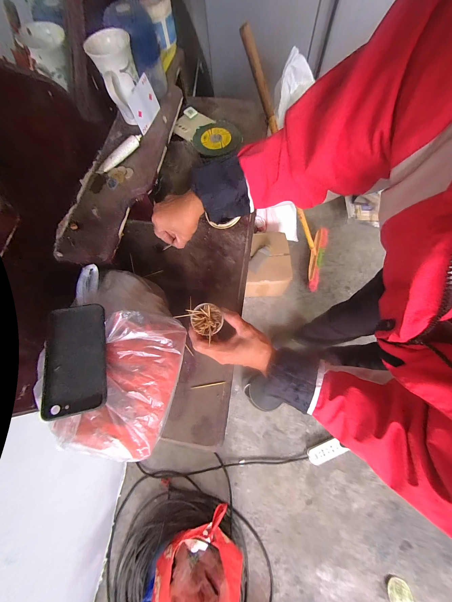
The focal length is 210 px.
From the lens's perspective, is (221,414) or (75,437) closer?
(75,437)

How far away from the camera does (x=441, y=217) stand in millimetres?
140

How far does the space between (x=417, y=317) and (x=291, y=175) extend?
0.775 ft

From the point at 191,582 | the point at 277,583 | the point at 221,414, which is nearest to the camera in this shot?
the point at 221,414

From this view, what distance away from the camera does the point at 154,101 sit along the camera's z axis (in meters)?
0.429

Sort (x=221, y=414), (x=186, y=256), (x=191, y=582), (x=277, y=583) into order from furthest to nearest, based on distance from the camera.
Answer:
(x=277, y=583) → (x=191, y=582) → (x=186, y=256) → (x=221, y=414)

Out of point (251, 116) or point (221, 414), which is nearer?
point (221, 414)

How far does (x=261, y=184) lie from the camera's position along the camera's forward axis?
12.61 inches

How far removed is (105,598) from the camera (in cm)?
81.2

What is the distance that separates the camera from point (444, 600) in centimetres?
78.1

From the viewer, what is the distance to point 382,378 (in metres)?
0.303

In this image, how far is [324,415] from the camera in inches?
11.49

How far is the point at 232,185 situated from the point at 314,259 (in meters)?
0.925

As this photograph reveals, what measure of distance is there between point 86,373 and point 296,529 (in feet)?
3.690

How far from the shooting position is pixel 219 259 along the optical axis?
44.1 cm

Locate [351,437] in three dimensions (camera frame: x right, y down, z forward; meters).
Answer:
(0.162, 0.176, 0.268)

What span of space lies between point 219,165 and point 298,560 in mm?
1376

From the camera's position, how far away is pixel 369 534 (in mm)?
823

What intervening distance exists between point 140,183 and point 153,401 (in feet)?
1.241

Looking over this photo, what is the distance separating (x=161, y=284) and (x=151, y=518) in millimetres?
1087

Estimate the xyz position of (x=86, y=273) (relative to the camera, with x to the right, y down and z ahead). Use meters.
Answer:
(-0.210, -0.042, 0.310)

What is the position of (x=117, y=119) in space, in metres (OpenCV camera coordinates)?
(-0.230, -0.384, 0.436)

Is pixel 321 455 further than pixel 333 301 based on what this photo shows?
No
